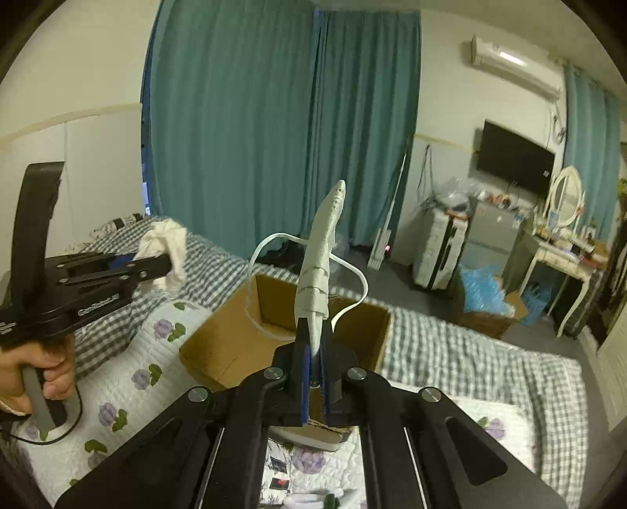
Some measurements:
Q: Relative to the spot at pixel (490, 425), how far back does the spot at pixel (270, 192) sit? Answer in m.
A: 1.51 meters
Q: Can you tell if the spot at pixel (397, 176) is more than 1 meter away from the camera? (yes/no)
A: yes
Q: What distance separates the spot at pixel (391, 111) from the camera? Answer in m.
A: 1.67 meters
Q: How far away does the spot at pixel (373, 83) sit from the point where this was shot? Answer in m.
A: 1.60 meters
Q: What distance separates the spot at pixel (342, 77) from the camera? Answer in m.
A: 1.68 meters
